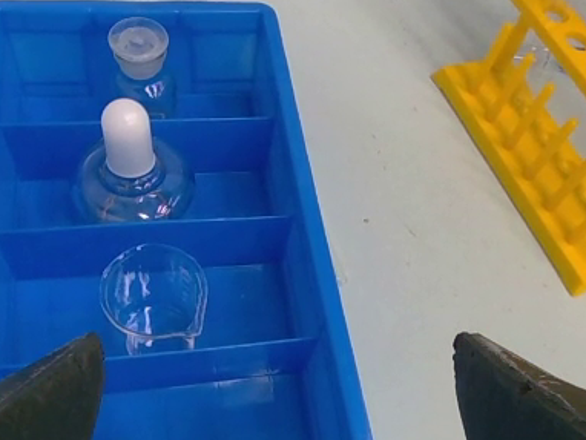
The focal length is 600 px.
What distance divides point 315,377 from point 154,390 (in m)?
0.10

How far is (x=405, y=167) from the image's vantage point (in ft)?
1.62

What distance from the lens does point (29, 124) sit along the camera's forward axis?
38.3cm

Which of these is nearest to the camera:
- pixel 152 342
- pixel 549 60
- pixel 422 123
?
pixel 152 342

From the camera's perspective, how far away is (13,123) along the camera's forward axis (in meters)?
0.38

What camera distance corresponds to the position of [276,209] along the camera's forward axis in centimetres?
41.9

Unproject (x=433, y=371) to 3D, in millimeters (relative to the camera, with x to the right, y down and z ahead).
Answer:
(95, 103, 397)

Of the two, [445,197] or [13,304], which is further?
[445,197]

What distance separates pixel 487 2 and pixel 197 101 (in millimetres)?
340

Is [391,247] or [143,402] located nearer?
[143,402]

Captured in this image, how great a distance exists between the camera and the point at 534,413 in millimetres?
100

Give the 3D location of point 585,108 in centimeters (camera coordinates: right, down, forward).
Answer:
(27.3, -10.4, 57.4)

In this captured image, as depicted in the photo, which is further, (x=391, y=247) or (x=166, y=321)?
(x=391, y=247)

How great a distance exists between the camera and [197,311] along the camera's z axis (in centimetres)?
31.8

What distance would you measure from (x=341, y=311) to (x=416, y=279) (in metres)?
0.13

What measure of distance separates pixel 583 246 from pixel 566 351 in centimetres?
8.8

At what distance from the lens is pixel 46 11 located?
418 mm

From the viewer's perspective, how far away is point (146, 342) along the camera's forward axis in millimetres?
322

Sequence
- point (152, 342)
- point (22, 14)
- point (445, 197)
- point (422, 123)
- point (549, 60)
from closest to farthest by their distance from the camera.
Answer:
point (152, 342), point (22, 14), point (445, 197), point (422, 123), point (549, 60)

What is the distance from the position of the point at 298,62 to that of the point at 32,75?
0.22 meters

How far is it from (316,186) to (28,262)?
215mm

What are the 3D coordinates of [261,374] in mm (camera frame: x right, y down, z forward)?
(-20, 96, 364)

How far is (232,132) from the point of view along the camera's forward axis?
41.9 centimetres
